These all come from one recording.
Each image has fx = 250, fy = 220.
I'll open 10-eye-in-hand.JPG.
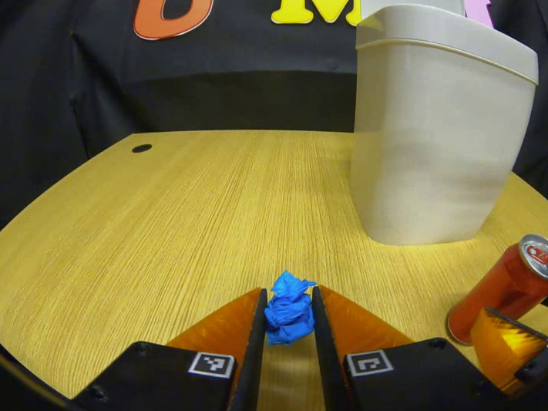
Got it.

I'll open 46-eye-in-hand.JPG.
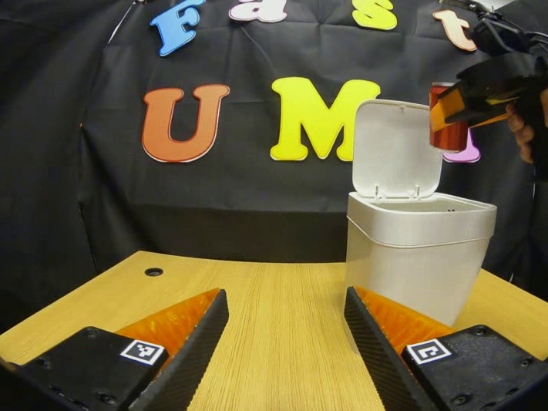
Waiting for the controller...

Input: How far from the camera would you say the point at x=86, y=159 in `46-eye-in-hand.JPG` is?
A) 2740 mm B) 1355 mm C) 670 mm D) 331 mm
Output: C
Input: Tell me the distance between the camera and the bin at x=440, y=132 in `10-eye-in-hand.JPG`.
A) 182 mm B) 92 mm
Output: A
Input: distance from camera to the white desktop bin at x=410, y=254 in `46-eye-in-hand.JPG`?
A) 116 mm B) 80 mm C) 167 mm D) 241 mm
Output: D
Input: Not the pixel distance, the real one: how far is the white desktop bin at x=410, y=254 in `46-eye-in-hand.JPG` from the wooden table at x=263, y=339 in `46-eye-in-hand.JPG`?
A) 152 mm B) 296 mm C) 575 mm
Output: B
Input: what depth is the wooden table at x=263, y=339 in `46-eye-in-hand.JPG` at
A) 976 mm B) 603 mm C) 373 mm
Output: C
